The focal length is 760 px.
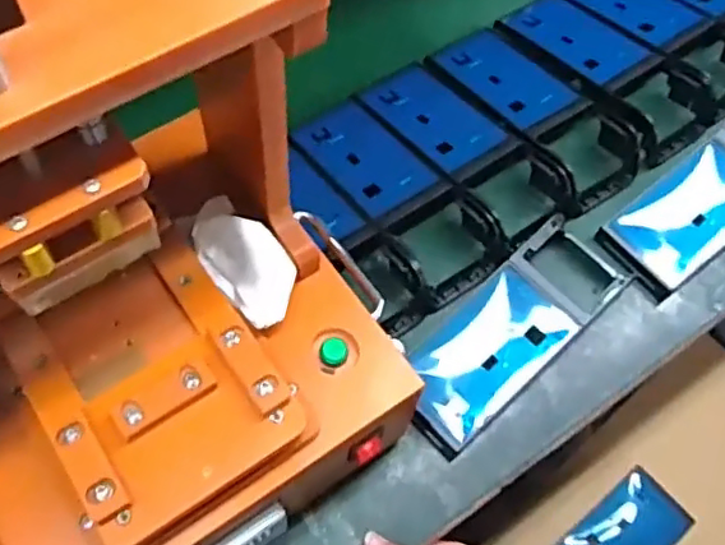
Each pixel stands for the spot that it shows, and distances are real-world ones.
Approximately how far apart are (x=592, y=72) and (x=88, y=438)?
55.0 centimetres

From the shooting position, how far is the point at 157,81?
269mm

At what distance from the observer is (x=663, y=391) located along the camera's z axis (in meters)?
0.90

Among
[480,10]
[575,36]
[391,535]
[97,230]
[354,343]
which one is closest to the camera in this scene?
[97,230]

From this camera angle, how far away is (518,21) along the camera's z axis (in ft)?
2.52

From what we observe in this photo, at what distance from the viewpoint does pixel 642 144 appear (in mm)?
683

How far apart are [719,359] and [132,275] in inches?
29.37

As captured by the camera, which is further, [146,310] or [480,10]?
[480,10]

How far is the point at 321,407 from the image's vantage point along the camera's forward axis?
0.45m

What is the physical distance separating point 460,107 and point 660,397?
0.45 m

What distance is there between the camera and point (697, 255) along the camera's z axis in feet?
2.12

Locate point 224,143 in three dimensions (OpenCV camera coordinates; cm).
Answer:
(-9.6, -8.8, 51.0)

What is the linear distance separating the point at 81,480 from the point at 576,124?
0.53 m

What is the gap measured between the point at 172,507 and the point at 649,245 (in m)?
0.45

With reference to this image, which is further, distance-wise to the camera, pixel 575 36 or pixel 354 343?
pixel 575 36

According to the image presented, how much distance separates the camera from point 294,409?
41.2cm

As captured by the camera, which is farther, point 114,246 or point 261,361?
point 261,361

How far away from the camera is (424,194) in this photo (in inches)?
24.86

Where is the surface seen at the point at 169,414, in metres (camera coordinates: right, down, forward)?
(-0.104, 0.075, 0.400)

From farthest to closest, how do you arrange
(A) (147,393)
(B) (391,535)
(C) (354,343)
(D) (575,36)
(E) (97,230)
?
1. (D) (575,36)
2. (B) (391,535)
3. (C) (354,343)
4. (A) (147,393)
5. (E) (97,230)

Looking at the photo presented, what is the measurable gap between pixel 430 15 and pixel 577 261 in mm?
361

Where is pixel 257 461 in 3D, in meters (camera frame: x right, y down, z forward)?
(-0.057, 0.101, 0.404)

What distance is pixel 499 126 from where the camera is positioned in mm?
667
